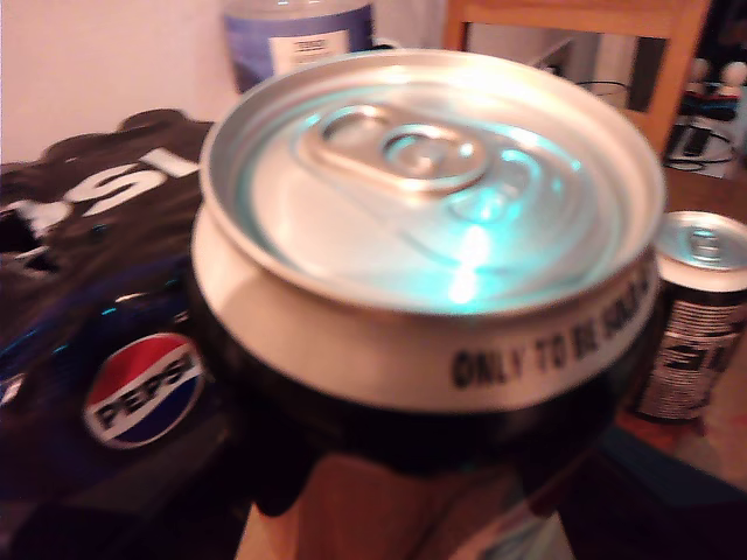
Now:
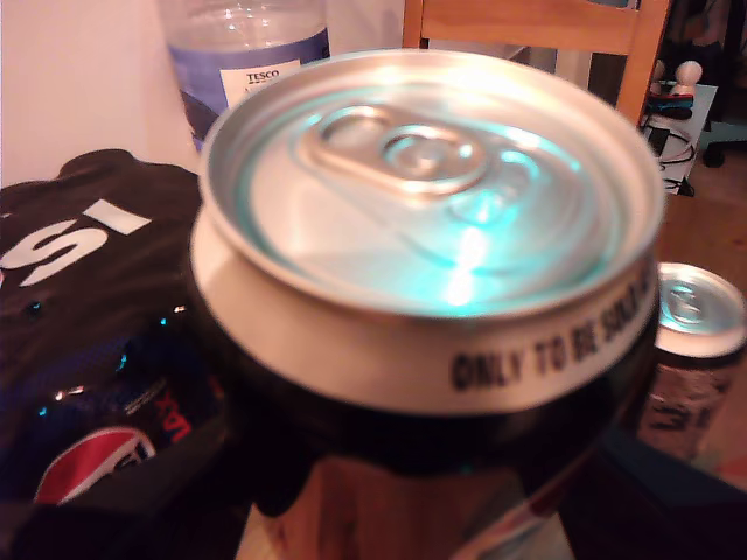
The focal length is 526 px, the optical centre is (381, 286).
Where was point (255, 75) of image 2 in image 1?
[301, 43]
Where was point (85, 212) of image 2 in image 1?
[143, 158]
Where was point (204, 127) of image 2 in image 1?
hidden
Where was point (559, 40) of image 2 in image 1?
[602, 24]
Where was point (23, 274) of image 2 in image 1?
[87, 206]
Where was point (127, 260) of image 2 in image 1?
[180, 197]
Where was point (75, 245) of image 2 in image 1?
[133, 184]
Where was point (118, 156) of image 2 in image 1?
[171, 115]
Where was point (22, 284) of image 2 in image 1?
[86, 214]
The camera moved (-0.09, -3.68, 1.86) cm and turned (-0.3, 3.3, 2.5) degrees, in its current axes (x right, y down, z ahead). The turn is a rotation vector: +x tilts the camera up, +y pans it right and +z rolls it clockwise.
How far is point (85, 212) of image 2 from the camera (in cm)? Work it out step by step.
Match in image 1: (143, 158)
Lens distortion: small
Without the rotation = (143, 158) rotated by (0.3, -3.3, -2.5) degrees = (100, 163)
Shift in y = 163 - 212 = -49 px
Pixels from centre = 163 - 286 = -123 px
Depth = (focal length * move down - pixels from centre * move ahead) / shift = (526 * (-3.68) - (-123) * 1.86) / (-49) = (-1935.68 - (-228.78)) / (-49) = -1706.9 / (-49) = 34.8 cm
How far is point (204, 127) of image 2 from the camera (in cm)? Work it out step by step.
Match in image 1: hidden, so can't triangulate
Depth ≈ 50.7 cm
